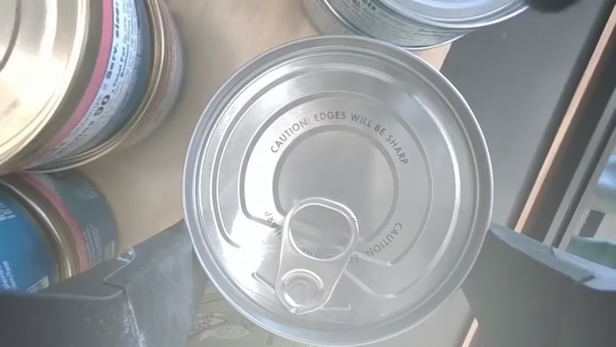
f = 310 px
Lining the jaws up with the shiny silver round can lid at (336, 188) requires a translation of 0.2 centimetres to the left and 2.1 centimetres up.
